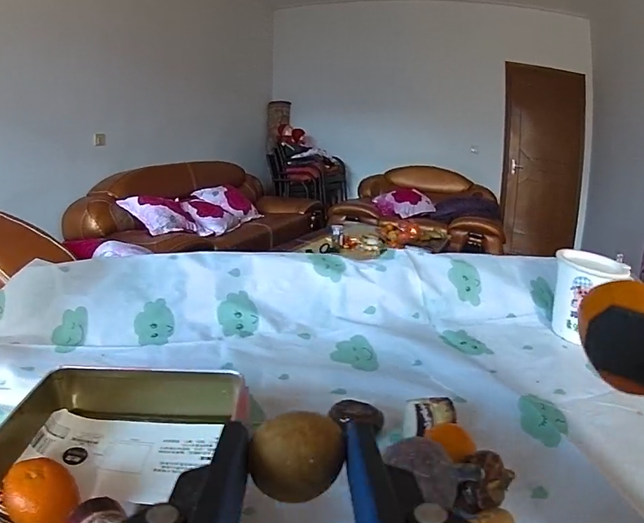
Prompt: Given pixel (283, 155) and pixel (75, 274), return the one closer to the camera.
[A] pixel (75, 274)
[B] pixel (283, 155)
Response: [A] pixel (75, 274)

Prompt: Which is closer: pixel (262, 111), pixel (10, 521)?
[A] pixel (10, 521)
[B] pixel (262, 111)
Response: [A] pixel (10, 521)

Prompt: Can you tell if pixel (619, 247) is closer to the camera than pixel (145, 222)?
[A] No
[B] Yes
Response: [A] No

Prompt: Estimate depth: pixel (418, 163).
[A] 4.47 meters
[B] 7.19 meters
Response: [A] 4.47 meters

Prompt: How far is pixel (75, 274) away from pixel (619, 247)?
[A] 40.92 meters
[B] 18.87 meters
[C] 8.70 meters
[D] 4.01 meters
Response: [D] 4.01 meters

